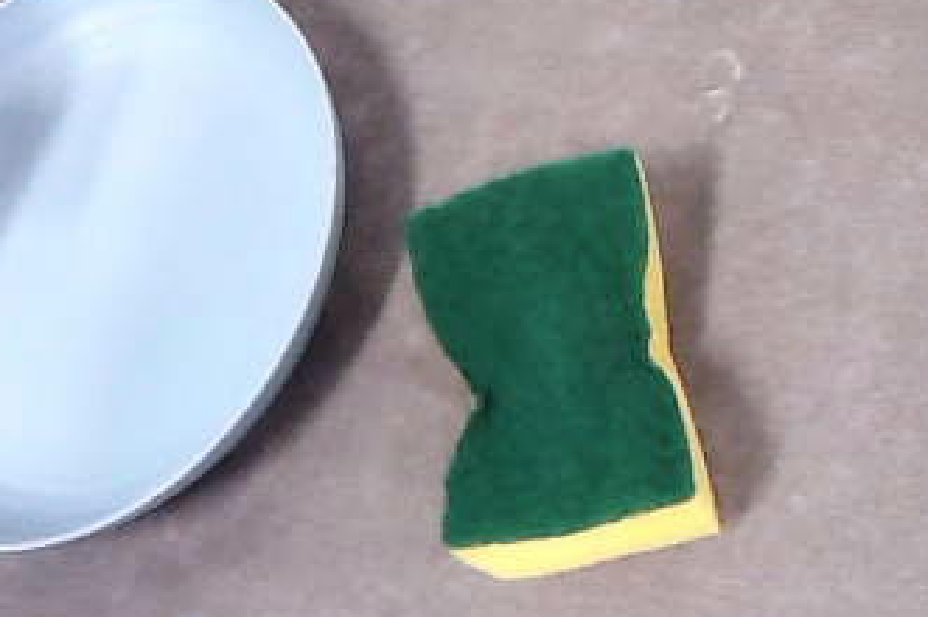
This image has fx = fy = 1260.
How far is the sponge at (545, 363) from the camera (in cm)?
33.3
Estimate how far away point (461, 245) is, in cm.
33.5
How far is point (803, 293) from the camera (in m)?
0.337
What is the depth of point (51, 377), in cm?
41.4
